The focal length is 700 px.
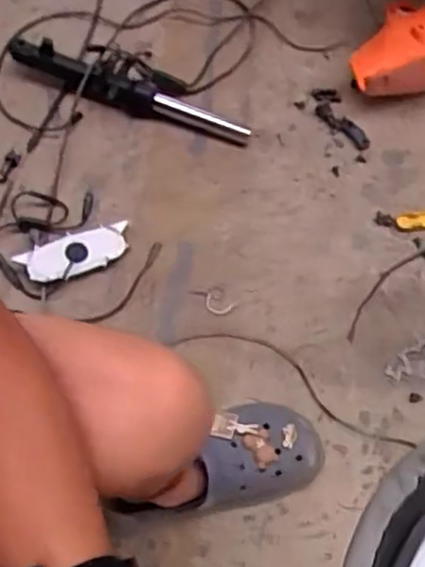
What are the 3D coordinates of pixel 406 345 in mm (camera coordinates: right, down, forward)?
(259, 83, 907)

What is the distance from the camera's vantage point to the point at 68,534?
34.9 centimetres

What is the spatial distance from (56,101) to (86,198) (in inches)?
6.46

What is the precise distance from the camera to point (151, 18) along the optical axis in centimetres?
112.9

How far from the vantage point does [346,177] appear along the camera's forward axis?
1.018 meters

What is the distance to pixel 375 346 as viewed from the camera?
3.006 ft

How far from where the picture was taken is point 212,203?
98.9 cm

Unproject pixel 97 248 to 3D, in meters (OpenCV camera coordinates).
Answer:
(-0.150, -0.046, 0.935)

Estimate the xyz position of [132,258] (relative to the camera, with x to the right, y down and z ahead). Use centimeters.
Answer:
(-10.6, -3.2, 93.9)

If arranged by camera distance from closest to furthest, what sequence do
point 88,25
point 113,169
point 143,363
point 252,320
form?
point 143,363 → point 252,320 → point 113,169 → point 88,25

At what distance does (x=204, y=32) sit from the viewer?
3.729ft

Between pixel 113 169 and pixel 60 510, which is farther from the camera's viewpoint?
pixel 113 169

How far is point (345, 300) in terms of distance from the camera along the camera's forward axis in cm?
92.9

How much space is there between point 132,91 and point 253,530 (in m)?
0.631

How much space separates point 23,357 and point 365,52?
88.0 centimetres

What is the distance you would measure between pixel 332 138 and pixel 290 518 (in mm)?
554

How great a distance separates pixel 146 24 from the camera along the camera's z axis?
111.7cm

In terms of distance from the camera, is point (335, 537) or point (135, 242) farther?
point (135, 242)

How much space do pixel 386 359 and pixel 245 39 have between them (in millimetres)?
574

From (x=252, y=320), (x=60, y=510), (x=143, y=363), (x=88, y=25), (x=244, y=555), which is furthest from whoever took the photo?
(x=88, y=25)

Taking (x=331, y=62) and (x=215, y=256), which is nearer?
(x=215, y=256)

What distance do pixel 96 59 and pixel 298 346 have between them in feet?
1.671

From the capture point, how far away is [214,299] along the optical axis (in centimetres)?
91.7
